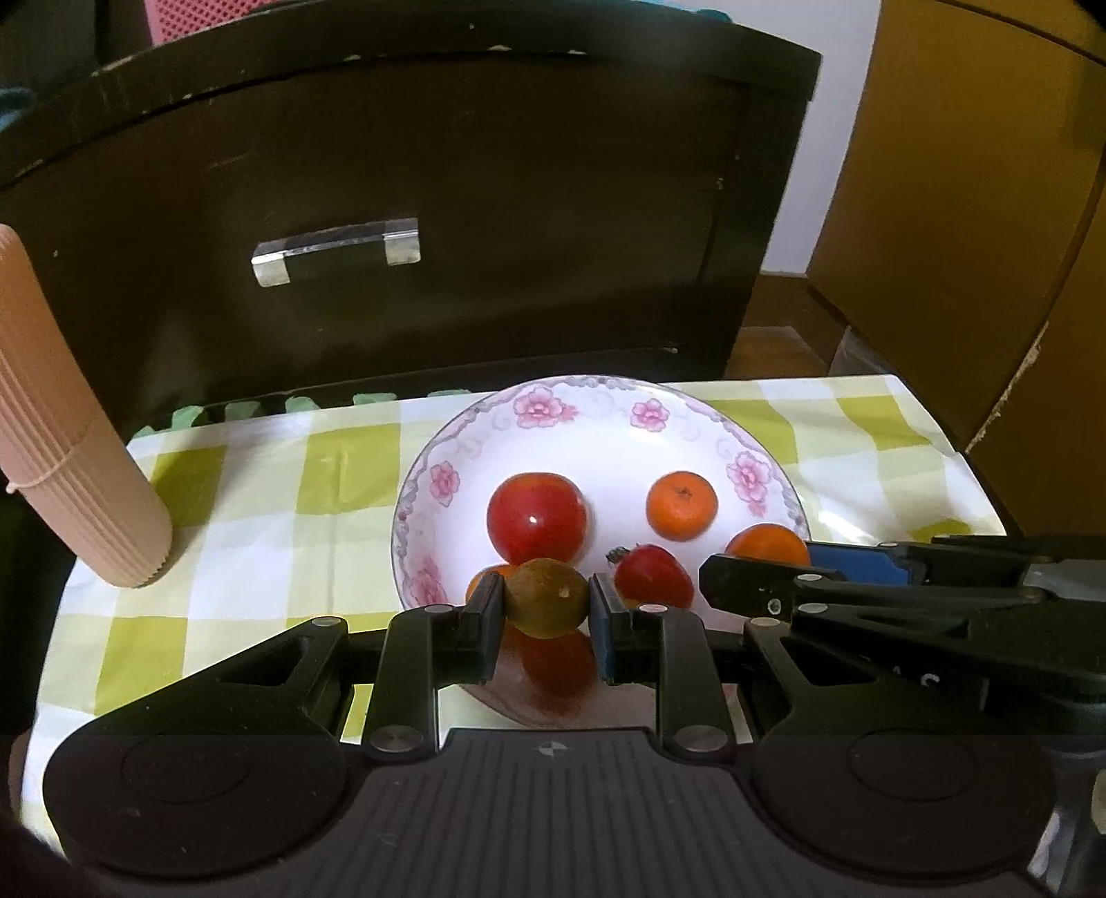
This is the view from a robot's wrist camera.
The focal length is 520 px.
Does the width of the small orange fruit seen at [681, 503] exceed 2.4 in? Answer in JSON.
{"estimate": false}

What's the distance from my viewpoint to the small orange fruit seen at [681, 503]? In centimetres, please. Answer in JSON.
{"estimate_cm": 22.7}

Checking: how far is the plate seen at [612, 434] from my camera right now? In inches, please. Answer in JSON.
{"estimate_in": 10.8}

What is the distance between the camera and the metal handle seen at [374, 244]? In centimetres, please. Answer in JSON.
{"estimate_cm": 23.8}

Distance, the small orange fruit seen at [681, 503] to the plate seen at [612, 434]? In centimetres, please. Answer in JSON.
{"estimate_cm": 6.3}

